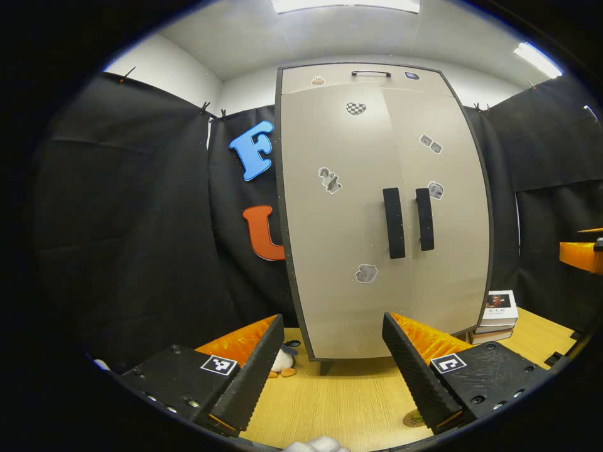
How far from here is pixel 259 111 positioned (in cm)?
102.5

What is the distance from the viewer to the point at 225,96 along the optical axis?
4.707 ft

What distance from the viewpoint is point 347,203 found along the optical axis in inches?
15.62

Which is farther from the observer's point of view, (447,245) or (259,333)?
(447,245)

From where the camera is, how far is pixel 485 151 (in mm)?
724

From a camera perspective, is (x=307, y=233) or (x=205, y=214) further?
(x=205, y=214)

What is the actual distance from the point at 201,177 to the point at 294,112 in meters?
0.756

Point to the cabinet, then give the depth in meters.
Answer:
(380, 207), 0.383 meters

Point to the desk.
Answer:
(340,402)

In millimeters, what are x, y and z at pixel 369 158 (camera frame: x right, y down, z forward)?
(138, -163, 384)

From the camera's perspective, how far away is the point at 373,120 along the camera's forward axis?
0.379m

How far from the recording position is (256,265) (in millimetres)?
1060

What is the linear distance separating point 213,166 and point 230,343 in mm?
1149

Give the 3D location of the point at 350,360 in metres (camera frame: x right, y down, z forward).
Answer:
(0.114, 0.409, 0.413)

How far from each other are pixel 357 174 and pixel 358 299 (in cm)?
30.4

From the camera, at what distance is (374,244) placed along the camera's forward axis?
1.274 feet

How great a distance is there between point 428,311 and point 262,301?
90.8 cm

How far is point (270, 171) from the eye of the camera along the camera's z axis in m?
1.042

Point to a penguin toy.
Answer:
[279, 360]

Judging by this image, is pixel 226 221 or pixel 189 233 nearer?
pixel 189 233

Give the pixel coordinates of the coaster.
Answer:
[414,418]
